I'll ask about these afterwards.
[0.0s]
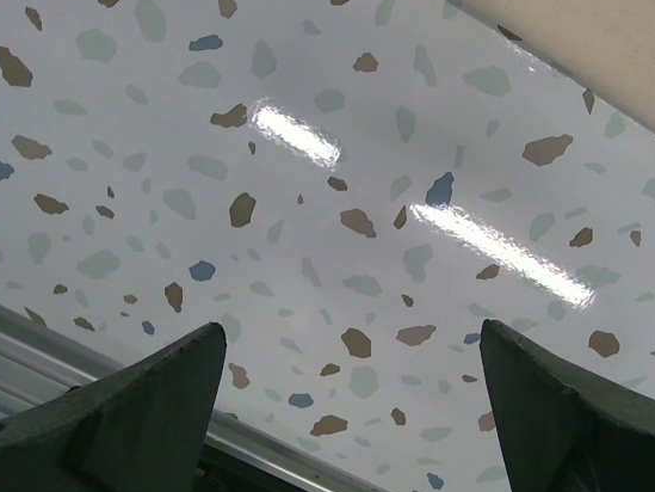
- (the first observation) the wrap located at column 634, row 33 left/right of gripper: right
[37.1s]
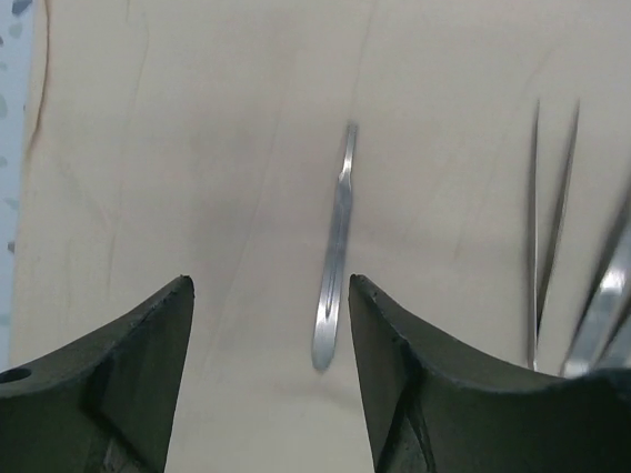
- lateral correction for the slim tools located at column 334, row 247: right
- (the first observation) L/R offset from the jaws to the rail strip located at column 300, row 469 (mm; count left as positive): +45
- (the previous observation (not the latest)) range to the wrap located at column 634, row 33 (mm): 193
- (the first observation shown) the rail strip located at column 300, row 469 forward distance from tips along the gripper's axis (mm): 18
